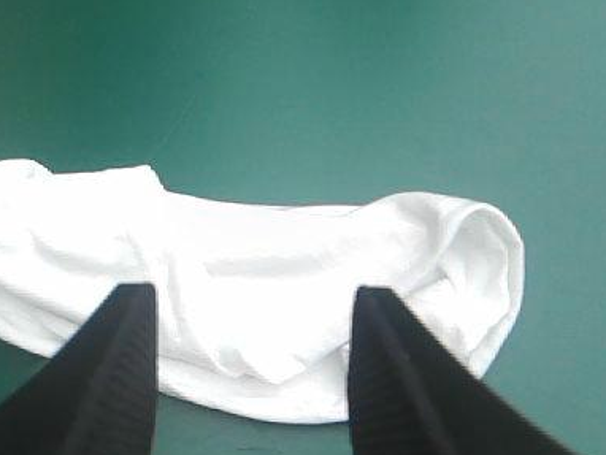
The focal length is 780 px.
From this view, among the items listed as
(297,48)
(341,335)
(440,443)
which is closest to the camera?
(440,443)

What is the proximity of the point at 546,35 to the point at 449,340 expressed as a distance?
0.547ft

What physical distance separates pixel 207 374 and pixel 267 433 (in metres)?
0.034

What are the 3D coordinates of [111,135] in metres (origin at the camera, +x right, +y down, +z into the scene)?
(-0.095, -0.045, 0.382)

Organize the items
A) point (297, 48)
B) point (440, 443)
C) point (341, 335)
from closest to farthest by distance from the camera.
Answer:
point (440, 443)
point (341, 335)
point (297, 48)

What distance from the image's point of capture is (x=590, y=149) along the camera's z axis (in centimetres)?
37.3

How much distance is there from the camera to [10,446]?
3.01 inches

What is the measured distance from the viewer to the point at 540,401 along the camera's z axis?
13.20 inches

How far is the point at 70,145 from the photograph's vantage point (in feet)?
1.249

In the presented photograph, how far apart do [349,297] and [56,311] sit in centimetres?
12.9

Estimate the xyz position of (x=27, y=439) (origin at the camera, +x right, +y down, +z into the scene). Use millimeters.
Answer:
(-27, 20, 78)

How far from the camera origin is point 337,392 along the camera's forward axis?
1.103 ft

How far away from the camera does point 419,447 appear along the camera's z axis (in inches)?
3.39

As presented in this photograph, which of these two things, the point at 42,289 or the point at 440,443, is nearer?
the point at 440,443

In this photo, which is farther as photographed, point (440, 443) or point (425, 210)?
point (425, 210)

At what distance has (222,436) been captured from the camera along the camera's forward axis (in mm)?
334

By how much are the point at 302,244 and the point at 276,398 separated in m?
0.064

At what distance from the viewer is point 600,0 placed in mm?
400

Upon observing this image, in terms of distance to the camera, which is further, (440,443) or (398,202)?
(398,202)

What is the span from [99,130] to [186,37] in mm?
68

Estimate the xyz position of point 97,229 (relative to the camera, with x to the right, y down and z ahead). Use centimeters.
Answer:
(-9.3, 0.1, 35.2)

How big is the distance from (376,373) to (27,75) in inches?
13.50

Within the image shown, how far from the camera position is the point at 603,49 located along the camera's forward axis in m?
0.391
